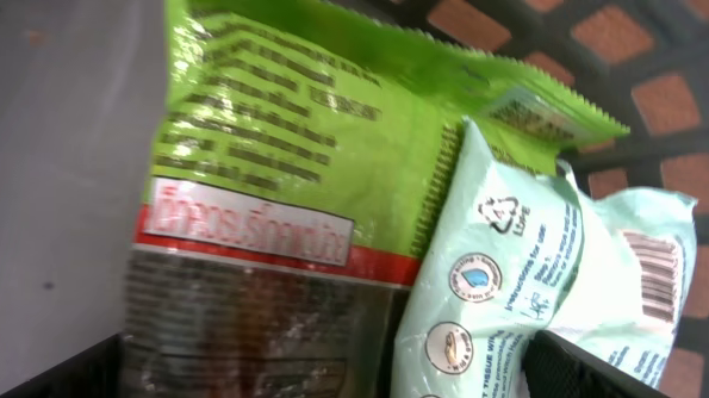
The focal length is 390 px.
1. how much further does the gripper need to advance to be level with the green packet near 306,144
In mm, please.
8 millimetres.
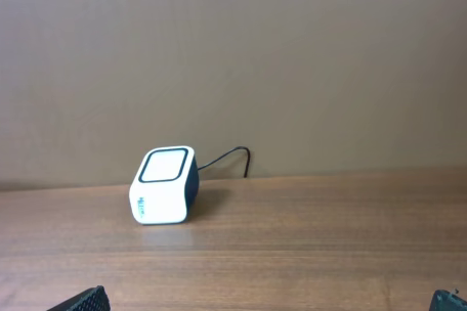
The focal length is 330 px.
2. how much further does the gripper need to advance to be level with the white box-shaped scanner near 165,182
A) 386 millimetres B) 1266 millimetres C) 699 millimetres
A) 386 millimetres
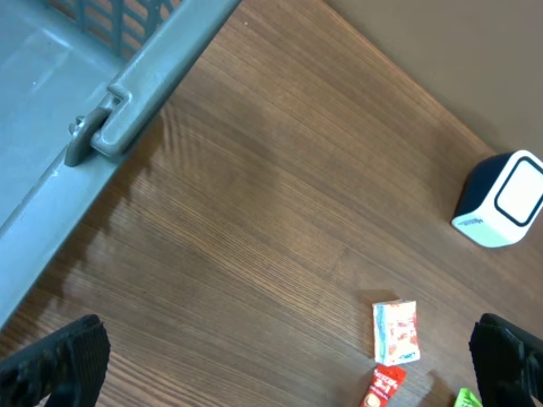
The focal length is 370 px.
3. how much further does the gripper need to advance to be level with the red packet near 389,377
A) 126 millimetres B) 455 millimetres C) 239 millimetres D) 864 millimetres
C) 239 millimetres
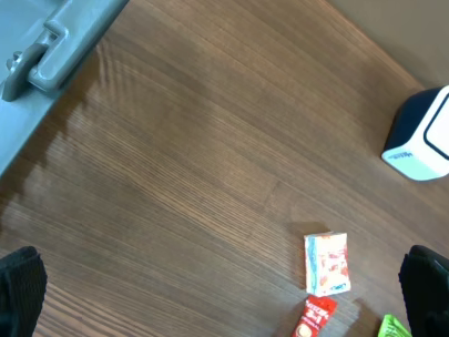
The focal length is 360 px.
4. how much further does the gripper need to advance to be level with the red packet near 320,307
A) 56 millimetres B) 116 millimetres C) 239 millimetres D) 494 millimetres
C) 239 millimetres
